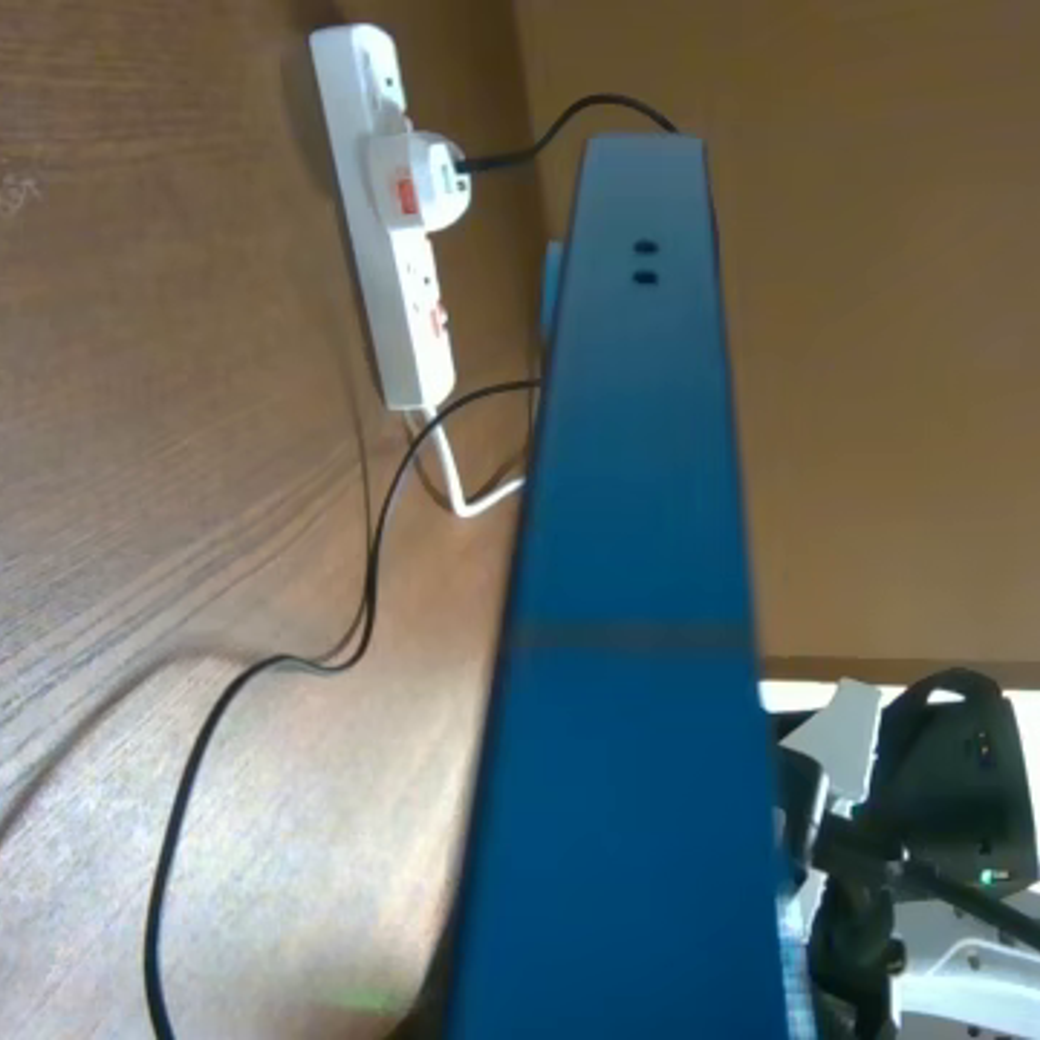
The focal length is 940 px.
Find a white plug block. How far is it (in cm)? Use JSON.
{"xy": [382, 154], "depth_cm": 49.1}
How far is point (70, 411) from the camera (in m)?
0.319
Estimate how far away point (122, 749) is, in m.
0.335
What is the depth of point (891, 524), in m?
0.929
